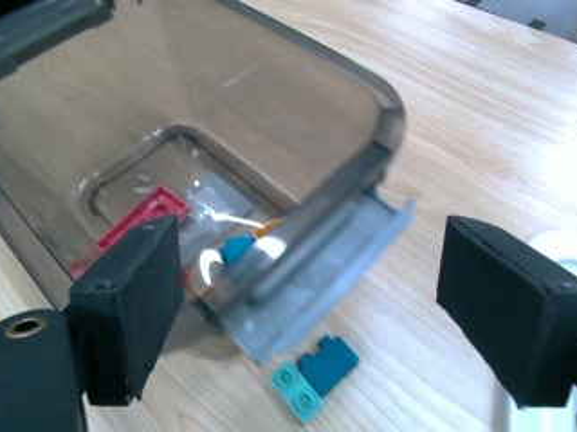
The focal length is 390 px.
camera to pixel (469, 71) distance pls -> Approximately 37.0cm
Find the distance between the grey handle at (321, 265) and the camera. -> Approximately 16.1cm
Has pixel (365, 341) got more than 17cm of space between it and the camera? Return a boolean. -> True
what is distance of pixel (274, 229) to the camera -> Approximately 14.3cm
Which is closer to where the photo was taken from, pixel (265, 182) or pixel (525, 315)? -> Pixel (525, 315)
